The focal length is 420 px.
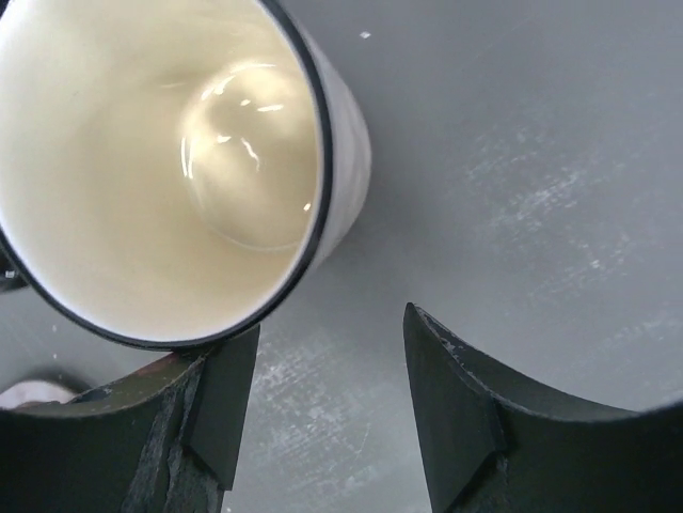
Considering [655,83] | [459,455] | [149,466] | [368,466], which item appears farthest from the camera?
[368,466]

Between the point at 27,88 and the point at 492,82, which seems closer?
the point at 27,88

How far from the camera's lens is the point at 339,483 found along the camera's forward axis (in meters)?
0.200

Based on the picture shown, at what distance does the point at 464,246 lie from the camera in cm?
16.5

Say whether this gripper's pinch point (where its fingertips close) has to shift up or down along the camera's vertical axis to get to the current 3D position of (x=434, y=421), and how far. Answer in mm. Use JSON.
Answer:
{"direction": "down", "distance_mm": 20}

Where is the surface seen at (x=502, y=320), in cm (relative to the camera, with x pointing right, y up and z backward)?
(6.5, -2.4, -16.8)

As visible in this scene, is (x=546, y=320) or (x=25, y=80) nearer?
(x=25, y=80)

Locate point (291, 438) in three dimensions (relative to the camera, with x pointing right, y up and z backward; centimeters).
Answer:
(-2.4, -8.5, -19.9)

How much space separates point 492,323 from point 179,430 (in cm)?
13.0

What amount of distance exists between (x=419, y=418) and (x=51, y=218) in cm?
11.9

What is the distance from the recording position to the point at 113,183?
127 mm

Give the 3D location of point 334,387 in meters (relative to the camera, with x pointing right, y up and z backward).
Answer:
(-0.003, -0.058, -0.189)

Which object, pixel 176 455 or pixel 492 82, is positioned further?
pixel 492 82

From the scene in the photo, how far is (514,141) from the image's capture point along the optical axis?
0.153 m

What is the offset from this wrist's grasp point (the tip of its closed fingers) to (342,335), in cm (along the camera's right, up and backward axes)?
(0.4, -1.3, -3.4)

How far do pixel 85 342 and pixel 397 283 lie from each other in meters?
0.162

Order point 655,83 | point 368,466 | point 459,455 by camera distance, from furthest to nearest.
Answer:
point 368,466 → point 655,83 → point 459,455

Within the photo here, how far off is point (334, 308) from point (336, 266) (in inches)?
0.73

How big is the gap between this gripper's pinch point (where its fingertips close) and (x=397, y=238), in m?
0.044

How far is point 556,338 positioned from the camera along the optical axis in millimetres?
165

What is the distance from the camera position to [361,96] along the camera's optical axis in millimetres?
160

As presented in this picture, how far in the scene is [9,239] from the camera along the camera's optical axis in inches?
4.18

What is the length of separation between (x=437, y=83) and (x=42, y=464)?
15.6cm

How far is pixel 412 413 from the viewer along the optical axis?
0.604 ft

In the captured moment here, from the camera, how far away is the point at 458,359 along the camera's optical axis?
0.318ft

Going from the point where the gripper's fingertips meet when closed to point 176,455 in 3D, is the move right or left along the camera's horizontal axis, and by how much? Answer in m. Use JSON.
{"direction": "left", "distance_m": 0.026}

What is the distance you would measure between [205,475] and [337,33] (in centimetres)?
15.1
